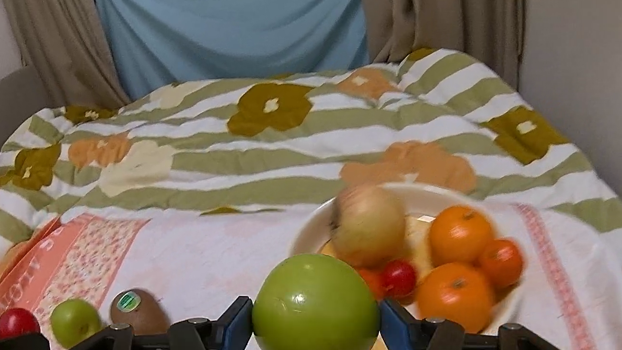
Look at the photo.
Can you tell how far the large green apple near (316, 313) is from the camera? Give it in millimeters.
119 mm
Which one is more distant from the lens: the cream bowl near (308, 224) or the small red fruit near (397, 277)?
the cream bowl
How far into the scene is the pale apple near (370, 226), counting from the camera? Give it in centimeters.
27.6 cm
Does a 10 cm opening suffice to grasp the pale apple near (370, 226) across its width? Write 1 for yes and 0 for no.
1
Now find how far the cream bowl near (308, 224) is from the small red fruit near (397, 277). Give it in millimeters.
100 mm
